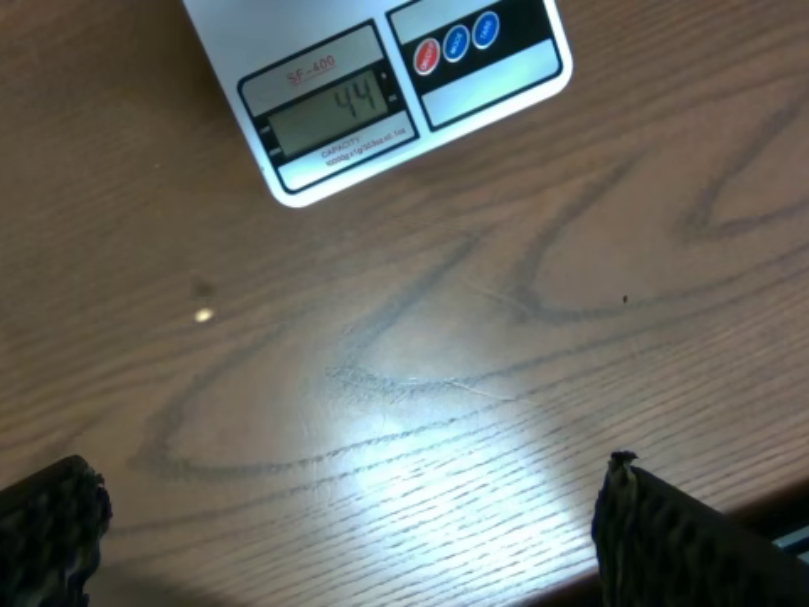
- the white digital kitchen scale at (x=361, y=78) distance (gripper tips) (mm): 203
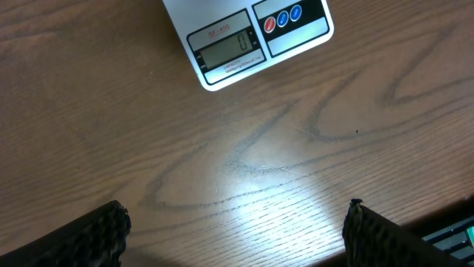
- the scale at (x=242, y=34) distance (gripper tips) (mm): 201
